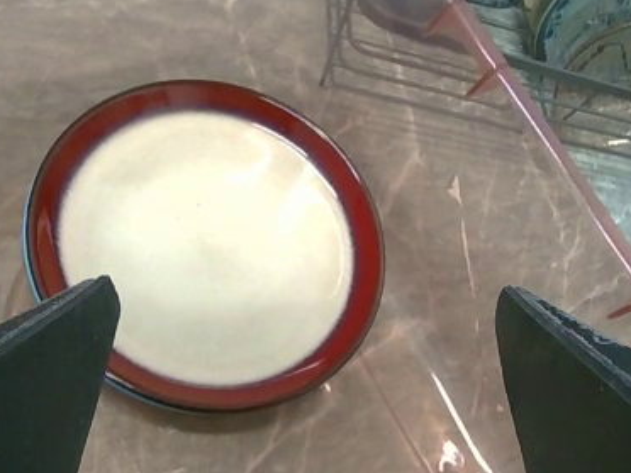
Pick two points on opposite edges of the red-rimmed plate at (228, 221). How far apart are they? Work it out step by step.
Physical size ≈ 20.0 cm
Edges: (91, 109), (324, 379)
Size in the image = √((324 − 91)² + (379 − 109)²) = 357 px
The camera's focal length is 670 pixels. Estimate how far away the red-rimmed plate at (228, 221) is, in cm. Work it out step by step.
Depth = focal length × physical size ÷ size in the image = 670 × 20.0 ÷ 357 = 37.5 cm
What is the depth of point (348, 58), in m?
0.513
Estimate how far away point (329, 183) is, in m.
0.418
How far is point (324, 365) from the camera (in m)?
0.366
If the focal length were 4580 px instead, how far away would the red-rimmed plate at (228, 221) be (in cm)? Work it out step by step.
Depth = focal length × physical size ÷ size in the image = 4580 × 20.0 ÷ 357 = 256.6 cm
